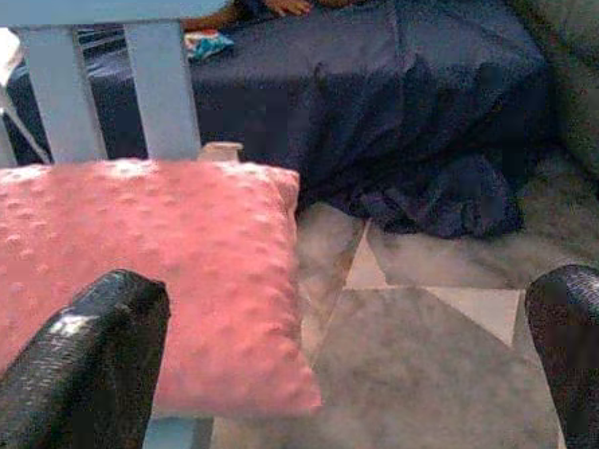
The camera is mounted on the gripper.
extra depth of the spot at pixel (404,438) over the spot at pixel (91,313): 593 mm
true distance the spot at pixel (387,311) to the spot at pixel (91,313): 770 mm
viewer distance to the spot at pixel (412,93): 887 mm
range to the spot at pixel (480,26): 963 mm
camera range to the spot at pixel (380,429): 679 mm
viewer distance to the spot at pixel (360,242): 917 mm
